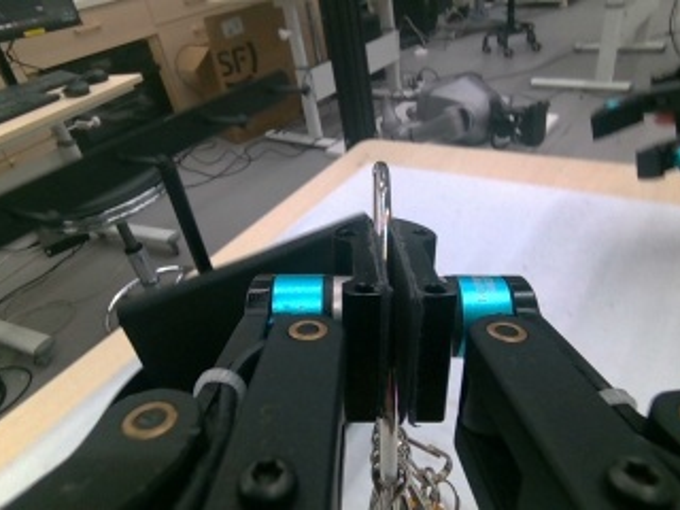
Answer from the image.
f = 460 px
Can you estimate how far pixel column 581, row 128 is from pixel column 615, row 45? I need it in feet. A straight line from pixel column 615, row 45 to pixel column 581, row 128 would be 1.8 feet long.
If I'm looking through this camera, how far away is pixel column 581, row 128? I need it in feet. From the lens, pixel column 581, row 128 is about 6.7 feet away.
How far does the camera sit from pixel column 117, row 41? I need it in feet. The distance from the camera to pixel column 117, row 41 comes out to 7.6 feet.
how far is it pixel column 117, row 41 to pixel column 241, row 243
I need it in feet. The vector from pixel column 117, row 41 to pixel column 241, row 243 has a length of 7.5 feet.
